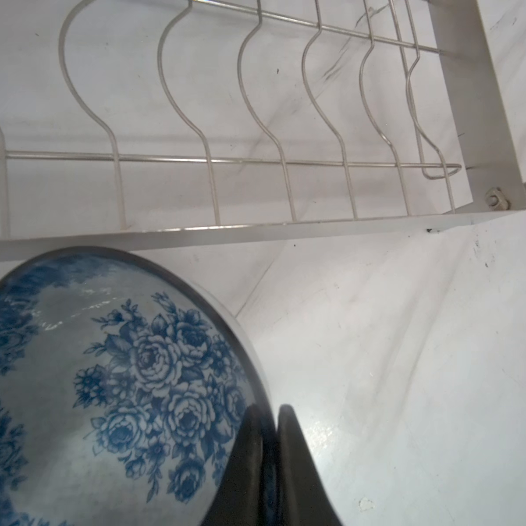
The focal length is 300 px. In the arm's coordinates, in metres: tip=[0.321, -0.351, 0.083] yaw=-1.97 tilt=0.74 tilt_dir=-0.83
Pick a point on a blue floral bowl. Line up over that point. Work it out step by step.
Blue floral bowl: pixel (90, 387)
Spot straight below the gripper: (219, 381)
Error right in the picture: about -0.056 m
Error up in the picture: about 0.008 m (measured in the arm's xy plane; from this camera angle, the point appears below the landing spot)
Picture right, in the arm's axes = (cos(yaw), sin(yaw)) = (cos(-1.97), sin(-1.97)) = (-0.389, -0.921)
Picture up, in the arm's axes = (-sin(yaw), cos(yaw)) = (0.921, -0.389)
Move = error right * picture right + error up * picture up = -0.056 * (-0.389, -0.921) + 0.008 * (0.921, -0.389) = (0.029, 0.048) m
Target = tip + move = (0.321, -0.351) + (0.029, 0.048) = (0.350, -0.303) m
Distance to move = sqrt(0.029^2 + 0.048^2) = 0.056 m
Lined up already (within 0.02 m)? 0.056 >= 0.02, so no
